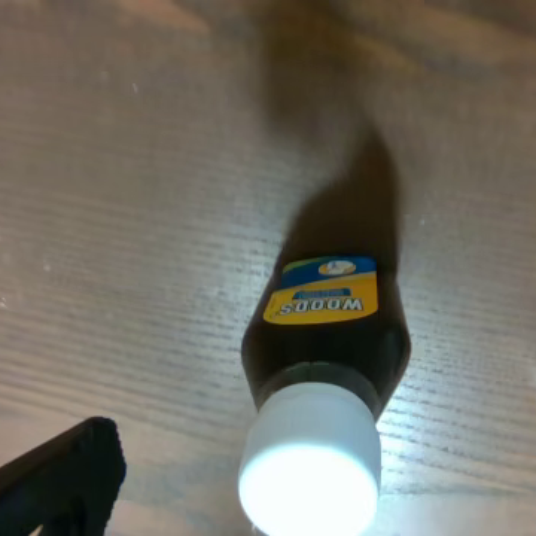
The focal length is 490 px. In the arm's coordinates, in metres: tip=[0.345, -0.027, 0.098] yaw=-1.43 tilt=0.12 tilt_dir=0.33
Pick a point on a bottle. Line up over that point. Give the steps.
Bottle: at (326, 334)
Spot straight below the gripper: (328, 433)
Gap right in the picture ≈ -0.002 m
Gap up in the picture ≈ 0.003 m
Picture right, in the arm's axes = (cos(yaw), sin(yaw)) = (cos(-1.43), sin(-1.43)) = (0.140, -0.990)
Picture up, in the arm's axes = (-sin(yaw), cos(yaw)) = (0.990, 0.140)
Move = gap right · picture right + gap up · picture up = -0.002 · (0.140, -0.990) + 0.003 · (0.990, 0.140) = (0.003, 0.002) m
Target = tip + move = (0.345, -0.027) + (0.003, 0.002) = (0.348, -0.025) m
Distance to move = √(0.003² + 0.002²) = 0.004 m
Already lined up (within 0.02 m)? 0.004 < 0.02, so yes
